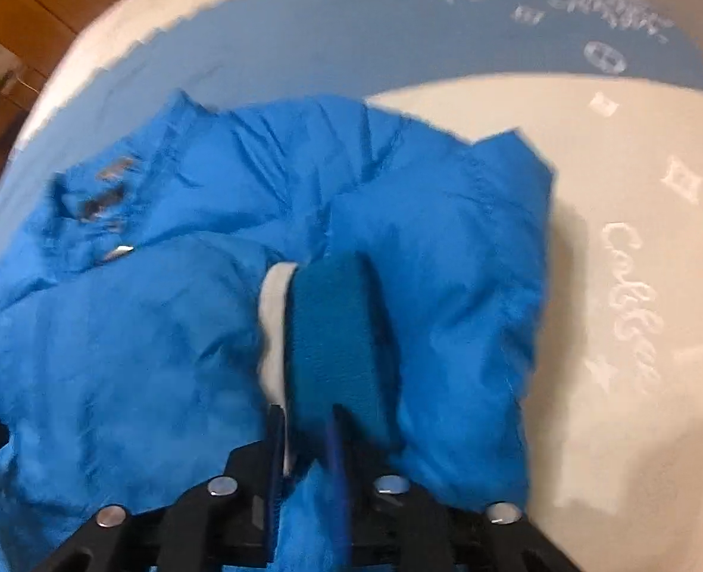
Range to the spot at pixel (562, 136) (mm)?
162 mm

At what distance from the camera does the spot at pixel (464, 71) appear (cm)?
19.1 cm

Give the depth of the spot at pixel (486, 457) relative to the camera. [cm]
9.2 cm

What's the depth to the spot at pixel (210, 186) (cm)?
18.4 cm

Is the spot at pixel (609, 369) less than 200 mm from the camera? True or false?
true

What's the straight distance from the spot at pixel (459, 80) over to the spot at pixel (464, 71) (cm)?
1.0 cm

